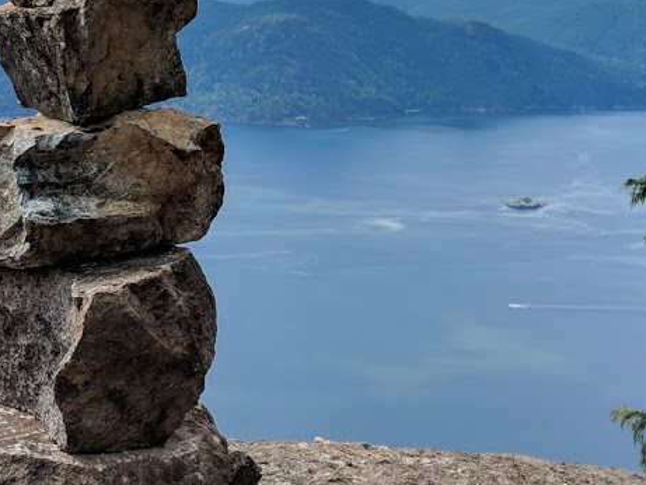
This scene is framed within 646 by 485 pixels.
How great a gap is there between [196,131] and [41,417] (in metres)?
1.97

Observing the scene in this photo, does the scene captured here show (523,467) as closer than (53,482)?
No

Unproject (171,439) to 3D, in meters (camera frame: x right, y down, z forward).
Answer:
(-0.92, 1.19, 7.91)

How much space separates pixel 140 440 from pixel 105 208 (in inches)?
55.0

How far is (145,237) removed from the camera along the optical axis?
7.92 meters

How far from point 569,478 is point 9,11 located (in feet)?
20.1

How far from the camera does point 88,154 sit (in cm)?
781

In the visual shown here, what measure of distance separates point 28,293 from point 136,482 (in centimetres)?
136

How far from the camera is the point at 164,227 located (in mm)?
8018

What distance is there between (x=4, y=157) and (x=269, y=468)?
3882 mm

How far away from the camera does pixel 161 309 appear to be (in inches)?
297

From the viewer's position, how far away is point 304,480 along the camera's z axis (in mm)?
10434

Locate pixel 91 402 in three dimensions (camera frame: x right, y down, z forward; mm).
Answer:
(-1310, 905, 7408)

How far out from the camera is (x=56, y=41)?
7.74m

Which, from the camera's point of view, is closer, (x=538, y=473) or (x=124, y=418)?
(x=124, y=418)

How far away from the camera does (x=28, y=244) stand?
7.67 m

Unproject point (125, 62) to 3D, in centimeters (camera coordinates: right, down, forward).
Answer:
(-123, -112, 793)

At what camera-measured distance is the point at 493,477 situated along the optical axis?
10.7 meters

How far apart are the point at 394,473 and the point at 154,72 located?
168 inches

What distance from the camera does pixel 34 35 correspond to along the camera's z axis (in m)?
7.89
